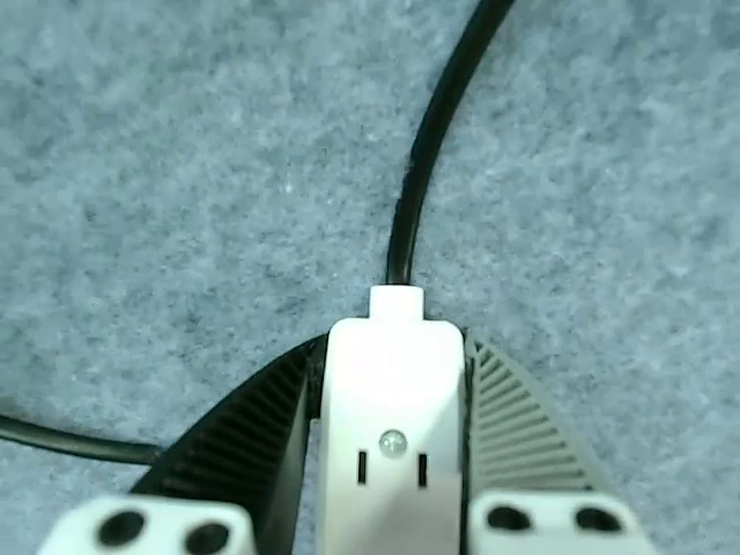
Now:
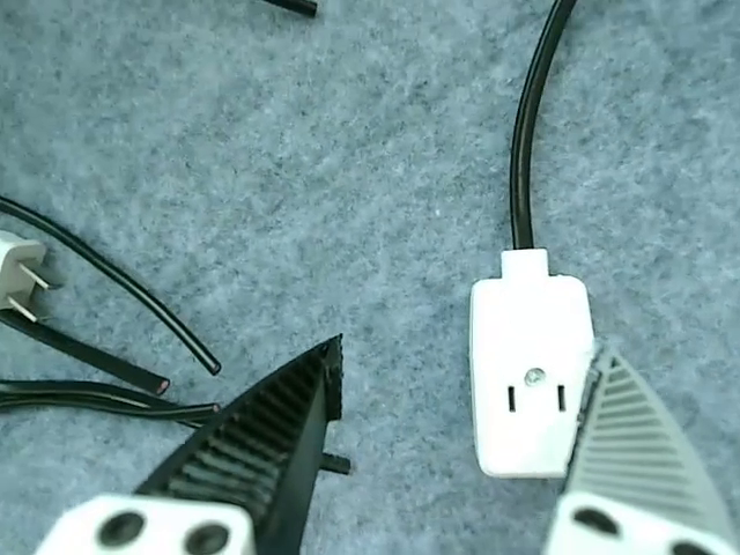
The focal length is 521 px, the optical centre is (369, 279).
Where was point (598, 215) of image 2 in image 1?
[495, 213]
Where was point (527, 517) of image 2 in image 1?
hidden
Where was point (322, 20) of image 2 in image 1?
out of view
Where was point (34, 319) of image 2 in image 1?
out of view
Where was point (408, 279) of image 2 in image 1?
[247, 265]
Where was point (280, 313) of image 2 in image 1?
[64, 291]
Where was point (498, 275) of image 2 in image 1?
[365, 271]
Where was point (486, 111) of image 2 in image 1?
[369, 48]
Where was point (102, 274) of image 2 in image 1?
out of view
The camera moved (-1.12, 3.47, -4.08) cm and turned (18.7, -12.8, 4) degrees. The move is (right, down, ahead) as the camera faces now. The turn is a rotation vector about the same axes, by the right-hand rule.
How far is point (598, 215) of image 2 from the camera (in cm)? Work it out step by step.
Same point in image 1: (495, 213)
Lens distortion: small
Without the rotation = (495, 213) rotated by (-18.7, 12.8, -4) degrees = (631, 373)
Disparity in y = 373 − 215 = 158 px
Pixels from centre = 373 − 279 = 94 px
Depth = (focal length × move down − pixels from centre × move ahead) / disparity = (521 × 3.47 − 94 × (-4.08)) / 158 = (1807.87 − (-383.52)) / 158 = 2191.39 / 158 = 13.9 cm
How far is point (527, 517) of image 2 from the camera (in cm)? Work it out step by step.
Same point in image 1: hidden, so can't triangulate
Estimated depth ≈ 15.9 cm
